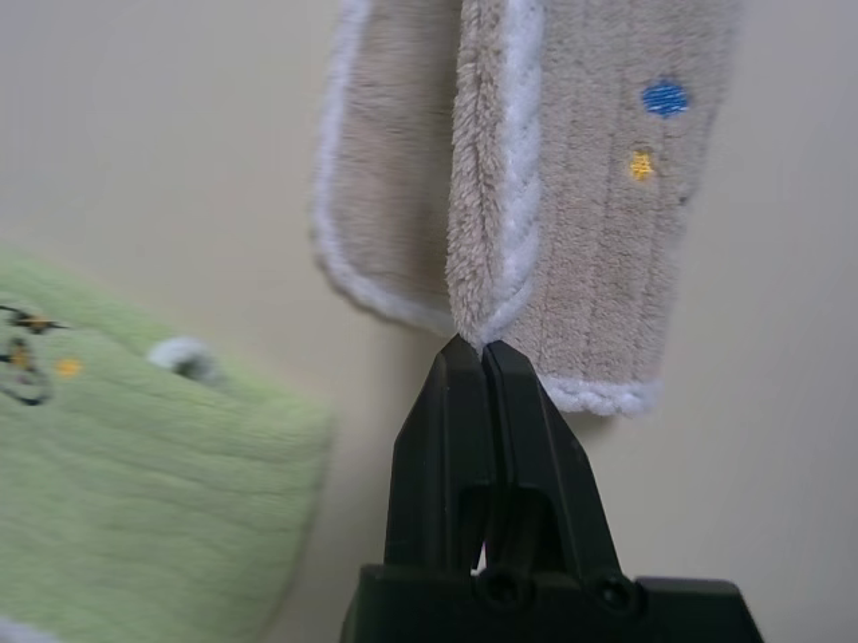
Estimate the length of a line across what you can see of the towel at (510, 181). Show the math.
Physical size ~ 12.3 cm
Edge pixels: (321, 150), (687, 211)
Size in the image = sqrt((687 - 321)**2 + (211 - 150)**2) = 371 px
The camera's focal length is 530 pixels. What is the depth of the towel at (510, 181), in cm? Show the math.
Depth = focal length * physical size / size in the image = 530 * 12.3 / 371 = 17.6 cm
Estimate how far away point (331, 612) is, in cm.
20.8
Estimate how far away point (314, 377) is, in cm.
19.9
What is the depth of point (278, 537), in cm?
19.8
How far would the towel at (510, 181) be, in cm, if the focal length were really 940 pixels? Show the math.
Depth = focal length * physical size / size in the image = 940 * 12.3 / 371 = 31.2 cm
